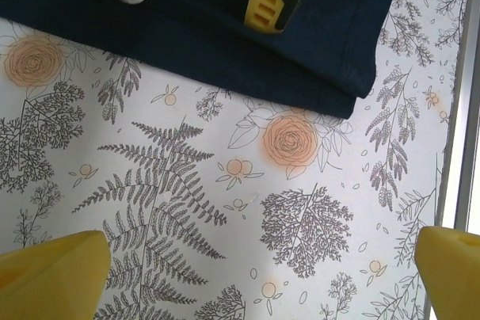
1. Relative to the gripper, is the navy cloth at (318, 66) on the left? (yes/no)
no
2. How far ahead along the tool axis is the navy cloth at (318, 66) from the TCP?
approximately 14 cm
